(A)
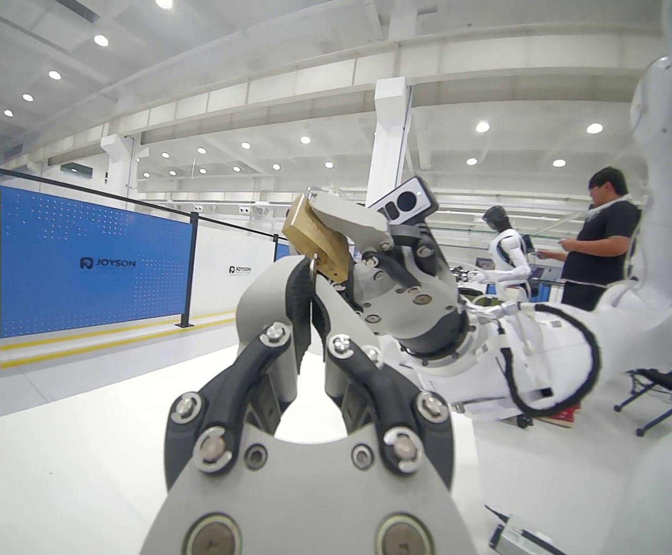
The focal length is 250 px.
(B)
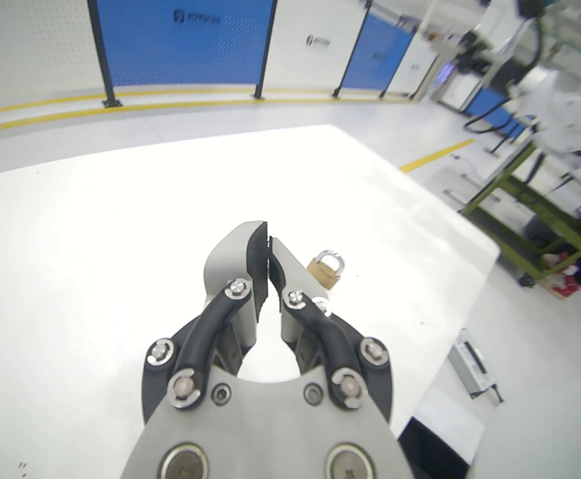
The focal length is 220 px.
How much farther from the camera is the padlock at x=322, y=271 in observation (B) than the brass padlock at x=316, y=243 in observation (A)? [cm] 16.6
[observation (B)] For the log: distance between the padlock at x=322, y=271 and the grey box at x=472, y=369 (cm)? 110.8
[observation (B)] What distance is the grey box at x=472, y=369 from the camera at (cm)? 87.3
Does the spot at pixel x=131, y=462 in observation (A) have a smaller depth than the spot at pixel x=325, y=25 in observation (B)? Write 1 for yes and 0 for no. 1
